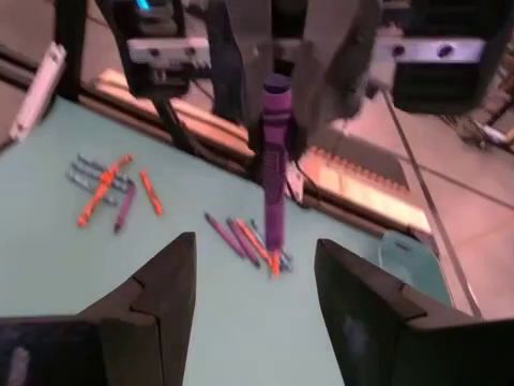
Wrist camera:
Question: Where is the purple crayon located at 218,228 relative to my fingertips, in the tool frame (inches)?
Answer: left by 0.8, then down by 6.8, then forward by 14.5

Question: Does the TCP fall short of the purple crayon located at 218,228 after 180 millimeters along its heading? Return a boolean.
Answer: true

